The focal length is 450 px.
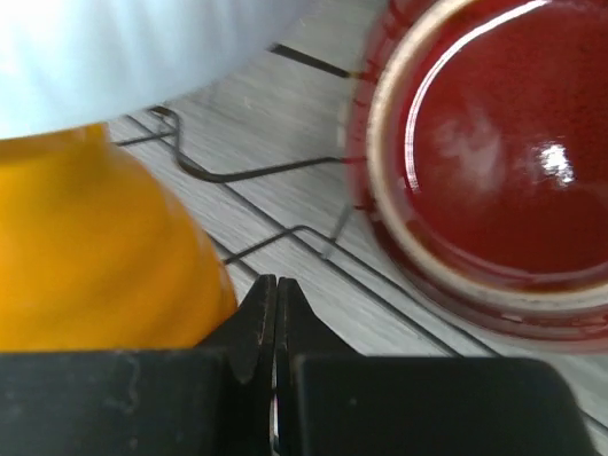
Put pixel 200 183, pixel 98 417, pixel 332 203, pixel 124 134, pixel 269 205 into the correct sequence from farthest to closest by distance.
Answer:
pixel 124 134, pixel 200 183, pixel 269 205, pixel 332 203, pixel 98 417

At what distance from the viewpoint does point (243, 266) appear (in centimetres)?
24.3

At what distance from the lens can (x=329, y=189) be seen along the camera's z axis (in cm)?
20.2

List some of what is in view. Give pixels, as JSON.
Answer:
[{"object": "dark red bowl", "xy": [507, 149]}, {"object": "yellow-orange bowl", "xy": [44, 258]}]

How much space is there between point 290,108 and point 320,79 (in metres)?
0.020

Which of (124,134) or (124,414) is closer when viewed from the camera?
(124,414)

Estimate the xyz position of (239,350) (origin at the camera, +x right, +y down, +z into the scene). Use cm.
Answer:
(-1.2, 2.3, 8.3)

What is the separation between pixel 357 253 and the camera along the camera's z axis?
20.2 centimetres

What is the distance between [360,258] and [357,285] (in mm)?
13

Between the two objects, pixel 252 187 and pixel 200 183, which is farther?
pixel 200 183

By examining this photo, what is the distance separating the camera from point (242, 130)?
222 millimetres

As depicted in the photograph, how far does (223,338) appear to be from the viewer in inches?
3.48

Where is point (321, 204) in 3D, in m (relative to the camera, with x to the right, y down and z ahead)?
(0.008, -0.011, 0.206)

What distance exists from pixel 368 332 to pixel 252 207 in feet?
0.276

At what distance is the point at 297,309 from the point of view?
0.107 m

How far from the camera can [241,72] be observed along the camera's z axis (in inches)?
8.44

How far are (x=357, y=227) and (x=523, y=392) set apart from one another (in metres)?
0.166

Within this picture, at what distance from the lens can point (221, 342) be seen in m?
0.087
